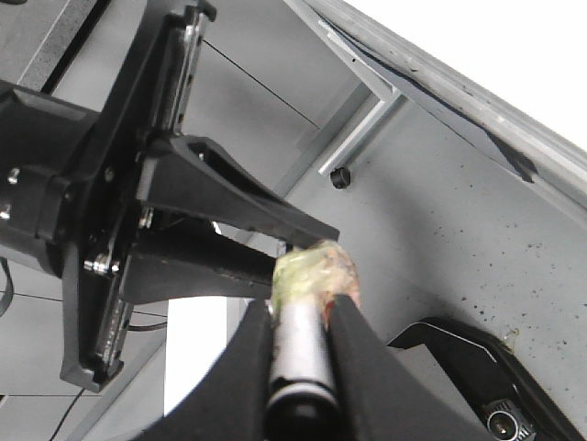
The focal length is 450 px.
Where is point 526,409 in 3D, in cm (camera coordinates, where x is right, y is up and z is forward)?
(41.0, -35.5, 81.2)

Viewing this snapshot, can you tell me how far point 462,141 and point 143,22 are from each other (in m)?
1.098

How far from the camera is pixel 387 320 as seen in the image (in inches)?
44.36

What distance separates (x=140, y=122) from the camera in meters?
0.159

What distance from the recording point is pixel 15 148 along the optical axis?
150 millimetres

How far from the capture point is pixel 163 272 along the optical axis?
6.52 inches

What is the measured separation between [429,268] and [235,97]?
63.3 cm

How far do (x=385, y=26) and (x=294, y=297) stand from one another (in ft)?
0.841

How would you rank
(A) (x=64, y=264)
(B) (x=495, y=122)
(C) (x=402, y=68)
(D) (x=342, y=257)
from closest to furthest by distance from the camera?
(D) (x=342, y=257) < (A) (x=64, y=264) < (B) (x=495, y=122) < (C) (x=402, y=68)

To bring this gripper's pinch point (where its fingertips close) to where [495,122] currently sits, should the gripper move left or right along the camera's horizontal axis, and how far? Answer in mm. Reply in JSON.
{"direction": "right", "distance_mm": 108}

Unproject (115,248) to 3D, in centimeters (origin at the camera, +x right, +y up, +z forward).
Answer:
(-6.4, -1.3, 15.9)

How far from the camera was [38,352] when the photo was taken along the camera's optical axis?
1234mm

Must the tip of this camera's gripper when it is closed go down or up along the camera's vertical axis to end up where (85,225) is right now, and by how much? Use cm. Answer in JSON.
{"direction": "up", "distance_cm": 2.7}

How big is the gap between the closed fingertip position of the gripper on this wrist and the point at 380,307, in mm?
1076

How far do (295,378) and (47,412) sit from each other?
1.738m

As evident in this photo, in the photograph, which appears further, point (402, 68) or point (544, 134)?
point (402, 68)

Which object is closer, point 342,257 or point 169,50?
point 342,257

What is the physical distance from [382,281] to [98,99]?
0.785m

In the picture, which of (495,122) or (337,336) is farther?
(495,122)

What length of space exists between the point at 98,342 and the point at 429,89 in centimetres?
23.4

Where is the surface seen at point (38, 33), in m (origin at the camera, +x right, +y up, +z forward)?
(-0.449, 0.308, 0.788)

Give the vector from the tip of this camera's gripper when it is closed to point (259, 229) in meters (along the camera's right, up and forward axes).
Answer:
(-0.014, 0.025, 0.039)

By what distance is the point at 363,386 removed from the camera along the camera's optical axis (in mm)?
74

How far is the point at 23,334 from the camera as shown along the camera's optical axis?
115.3 cm

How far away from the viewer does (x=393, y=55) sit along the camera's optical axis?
0.308 metres

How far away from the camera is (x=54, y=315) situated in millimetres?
1149

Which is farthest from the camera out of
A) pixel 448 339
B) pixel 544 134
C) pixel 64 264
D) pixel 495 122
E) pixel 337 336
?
pixel 448 339
